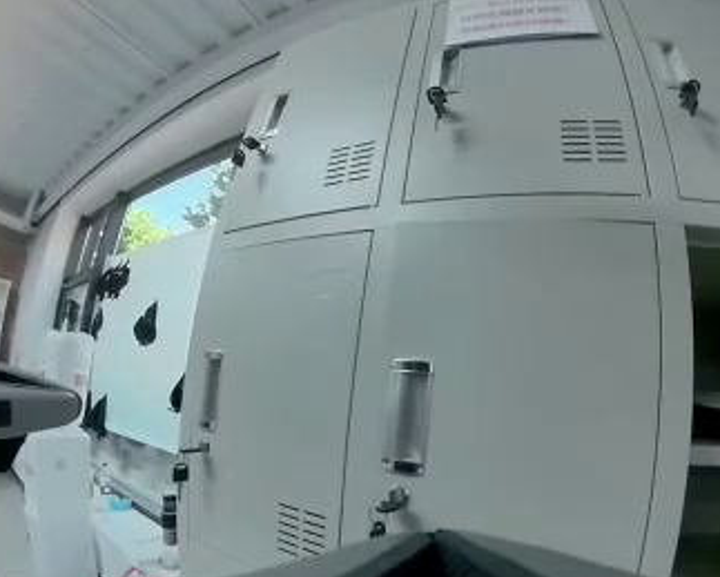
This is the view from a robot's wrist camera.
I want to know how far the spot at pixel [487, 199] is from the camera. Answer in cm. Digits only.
34

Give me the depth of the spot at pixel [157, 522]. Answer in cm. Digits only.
143

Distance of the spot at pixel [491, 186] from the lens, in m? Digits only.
0.34

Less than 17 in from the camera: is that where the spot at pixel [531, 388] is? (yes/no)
Yes.

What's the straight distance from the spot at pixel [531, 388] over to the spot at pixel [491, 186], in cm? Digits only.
21

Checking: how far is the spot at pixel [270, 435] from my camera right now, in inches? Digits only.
15

